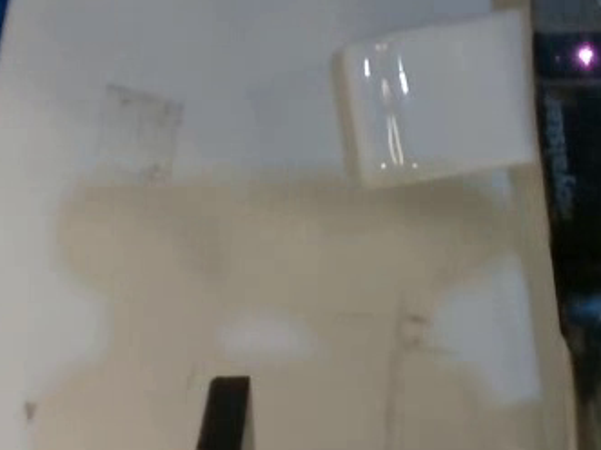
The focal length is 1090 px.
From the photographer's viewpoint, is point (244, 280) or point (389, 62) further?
point (244, 280)

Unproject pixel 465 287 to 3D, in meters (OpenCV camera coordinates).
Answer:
(0.036, 0.014, 0.237)

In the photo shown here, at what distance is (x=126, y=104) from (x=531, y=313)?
0.10 metres

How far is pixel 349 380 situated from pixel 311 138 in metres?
0.05

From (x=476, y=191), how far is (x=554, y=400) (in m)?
0.05

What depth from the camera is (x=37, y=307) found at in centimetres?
25.6

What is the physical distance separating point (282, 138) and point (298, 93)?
0.01 m

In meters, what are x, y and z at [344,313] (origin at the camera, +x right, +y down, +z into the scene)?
(0.010, 0.020, 0.242)

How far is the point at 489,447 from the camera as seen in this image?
23.7 cm

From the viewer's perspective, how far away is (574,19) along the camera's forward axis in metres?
0.21

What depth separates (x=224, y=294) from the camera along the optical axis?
24.7 cm

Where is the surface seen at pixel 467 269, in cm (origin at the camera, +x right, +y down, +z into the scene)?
(3.6, 1.0, 23.7)

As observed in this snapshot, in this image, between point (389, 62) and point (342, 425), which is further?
point (342, 425)

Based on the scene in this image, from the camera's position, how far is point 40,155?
0.25 metres

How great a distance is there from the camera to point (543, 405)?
23.5 centimetres

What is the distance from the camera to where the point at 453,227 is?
23.7 cm

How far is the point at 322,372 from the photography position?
0.24m

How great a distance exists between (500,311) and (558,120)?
0.04 m

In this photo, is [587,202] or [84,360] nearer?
[587,202]

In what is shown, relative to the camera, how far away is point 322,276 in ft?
0.80
